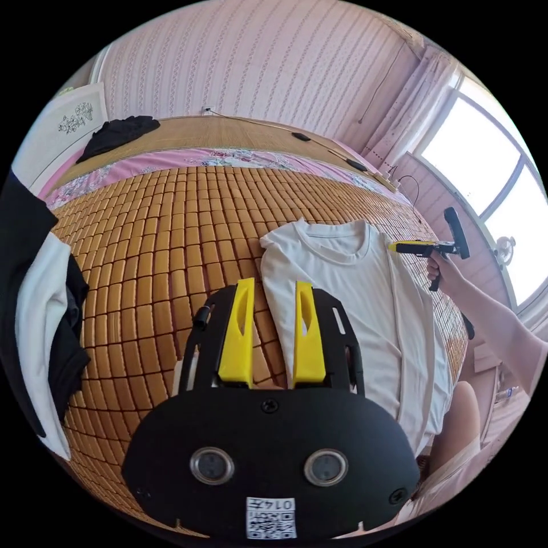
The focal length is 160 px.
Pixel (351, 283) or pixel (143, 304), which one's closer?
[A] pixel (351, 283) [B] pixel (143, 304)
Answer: B
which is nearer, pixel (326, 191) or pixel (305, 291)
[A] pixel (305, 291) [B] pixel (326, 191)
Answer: A
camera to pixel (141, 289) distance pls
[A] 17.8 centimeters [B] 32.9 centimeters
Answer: A
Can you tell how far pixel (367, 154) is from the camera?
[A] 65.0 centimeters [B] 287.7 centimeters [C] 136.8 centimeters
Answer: C
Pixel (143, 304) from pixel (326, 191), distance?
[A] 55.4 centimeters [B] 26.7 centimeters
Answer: A
